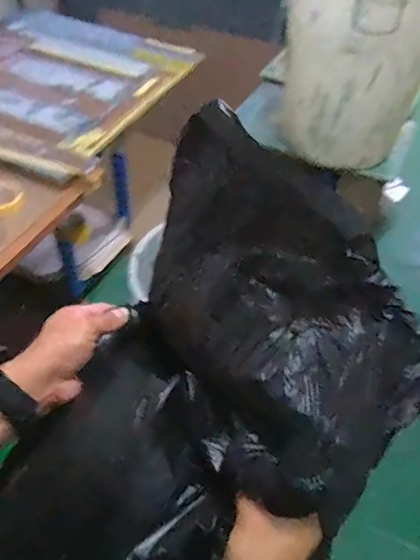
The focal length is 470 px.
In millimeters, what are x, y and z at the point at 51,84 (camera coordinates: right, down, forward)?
(-487, -601, 1507)

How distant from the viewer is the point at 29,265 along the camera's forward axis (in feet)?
5.261

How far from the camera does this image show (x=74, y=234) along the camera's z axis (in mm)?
1694

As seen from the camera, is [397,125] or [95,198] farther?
[95,198]

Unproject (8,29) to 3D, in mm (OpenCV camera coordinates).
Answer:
(-666, -828, 1636)

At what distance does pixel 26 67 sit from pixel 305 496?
158.6cm

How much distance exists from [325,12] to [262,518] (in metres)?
1.300

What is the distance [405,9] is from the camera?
1174 mm

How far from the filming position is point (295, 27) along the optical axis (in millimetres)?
1368

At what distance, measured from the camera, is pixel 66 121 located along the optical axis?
1.311 metres

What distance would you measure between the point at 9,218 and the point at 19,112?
0.385m

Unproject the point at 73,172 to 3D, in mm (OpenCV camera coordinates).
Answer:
(-343, -267, 1208)

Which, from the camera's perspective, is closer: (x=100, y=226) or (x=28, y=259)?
(x=28, y=259)

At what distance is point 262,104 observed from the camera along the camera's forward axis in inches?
74.04

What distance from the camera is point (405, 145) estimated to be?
167.2cm

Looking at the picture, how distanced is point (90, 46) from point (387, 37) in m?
1.013

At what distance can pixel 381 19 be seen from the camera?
3.931 feet

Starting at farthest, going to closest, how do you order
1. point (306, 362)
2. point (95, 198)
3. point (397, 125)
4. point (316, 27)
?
point (95, 198) > point (397, 125) > point (316, 27) > point (306, 362)

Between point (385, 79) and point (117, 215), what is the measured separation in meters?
1.169

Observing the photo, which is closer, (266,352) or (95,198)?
(266,352)

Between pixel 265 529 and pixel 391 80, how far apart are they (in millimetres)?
1348

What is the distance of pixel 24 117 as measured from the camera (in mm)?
1297

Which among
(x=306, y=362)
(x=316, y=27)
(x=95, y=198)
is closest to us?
(x=306, y=362)
